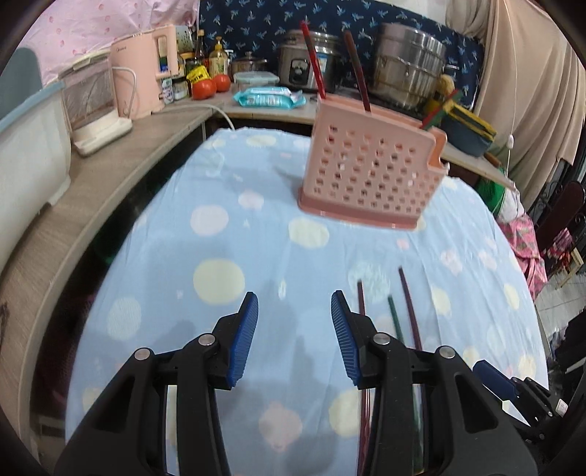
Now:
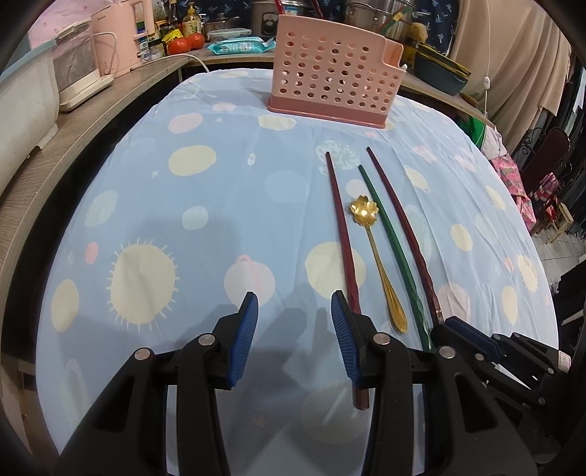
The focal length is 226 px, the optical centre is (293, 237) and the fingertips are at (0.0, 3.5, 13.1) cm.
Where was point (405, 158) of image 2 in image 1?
[432, 274]
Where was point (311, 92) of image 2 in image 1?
[347, 195]
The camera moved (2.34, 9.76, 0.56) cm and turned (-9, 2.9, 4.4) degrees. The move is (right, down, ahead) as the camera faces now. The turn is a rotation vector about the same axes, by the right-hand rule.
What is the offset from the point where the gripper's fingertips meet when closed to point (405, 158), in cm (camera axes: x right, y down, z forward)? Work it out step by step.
Match in image 1: (432, 274)
Lens distortion: too large to triangulate
Depth ≈ 25.6 cm
Right of the camera ≈ 14.6 cm
Down from the camera ≈ -10.3 cm
From the fingertips = (right, down, depth) − fingertips = (14.6, -10.3, 25.6) − (0.0, 3.5, 13.1) = (14.6, -13.8, 12.5) cm
Between the fingers? no
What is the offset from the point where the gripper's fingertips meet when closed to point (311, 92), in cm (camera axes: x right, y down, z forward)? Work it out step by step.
Match in image 1: (347, 195)
Lens distortion: too large to triangulate
Depth ≈ 25.8 cm
Right of the camera ≈ 2.4 cm
Down from the camera ≈ -19.6 cm
From the fingertips = (right, down, depth) − fingertips = (2.4, -19.6, 25.8) − (0.0, 3.5, 13.1) = (2.4, -23.1, 12.7) cm
Between the fingers? no
